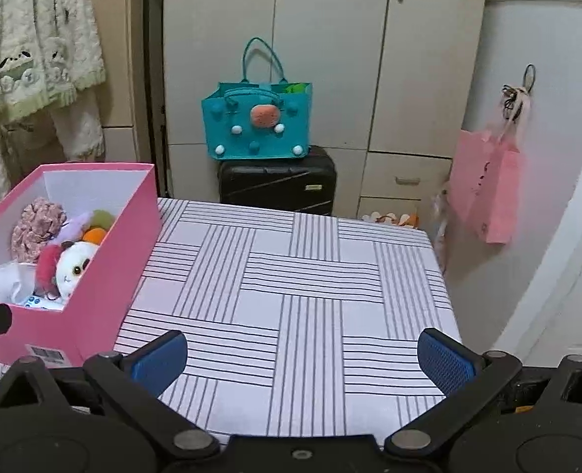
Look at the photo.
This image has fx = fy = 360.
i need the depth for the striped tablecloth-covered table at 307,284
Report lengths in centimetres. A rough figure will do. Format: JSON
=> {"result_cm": 47}
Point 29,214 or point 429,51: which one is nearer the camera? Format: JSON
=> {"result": "point 29,214"}
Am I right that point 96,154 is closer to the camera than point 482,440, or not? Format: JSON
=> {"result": false}
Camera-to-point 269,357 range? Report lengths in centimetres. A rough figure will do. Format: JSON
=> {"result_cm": 37}
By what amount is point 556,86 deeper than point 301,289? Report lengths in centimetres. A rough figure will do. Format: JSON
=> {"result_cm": 22}
